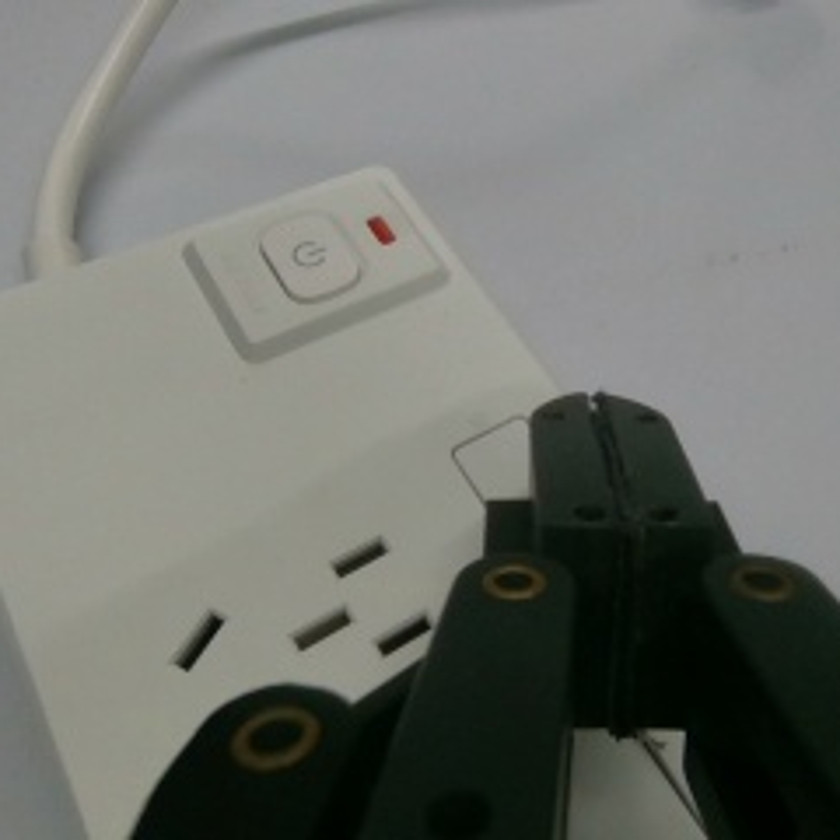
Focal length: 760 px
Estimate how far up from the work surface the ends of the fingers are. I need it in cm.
3.0 centimeters

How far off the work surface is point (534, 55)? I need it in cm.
0.0 centimeters

